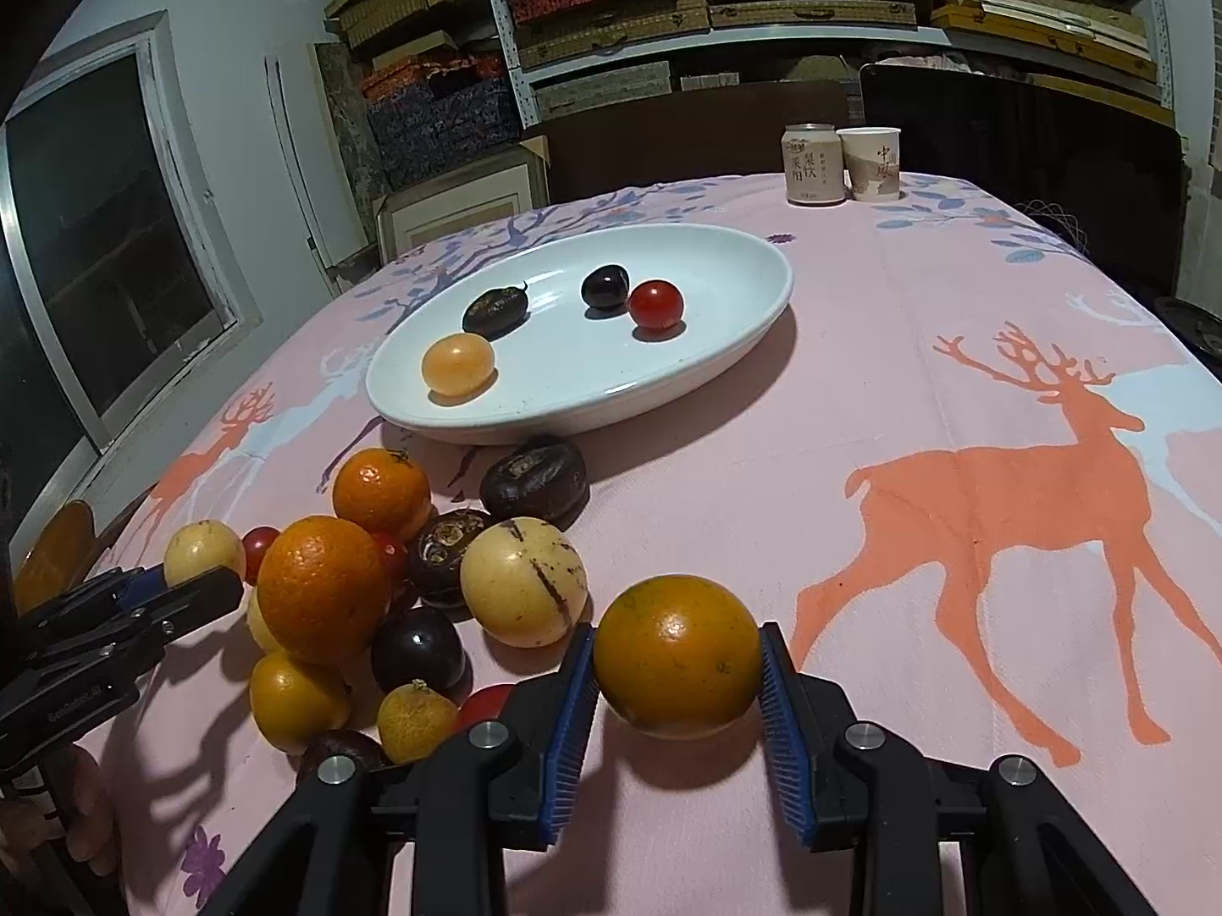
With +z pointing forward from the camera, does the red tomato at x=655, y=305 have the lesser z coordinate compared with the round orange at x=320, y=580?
no
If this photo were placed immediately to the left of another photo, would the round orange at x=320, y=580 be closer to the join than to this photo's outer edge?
no
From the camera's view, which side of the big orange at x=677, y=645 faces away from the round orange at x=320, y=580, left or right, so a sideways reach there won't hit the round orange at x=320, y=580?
right
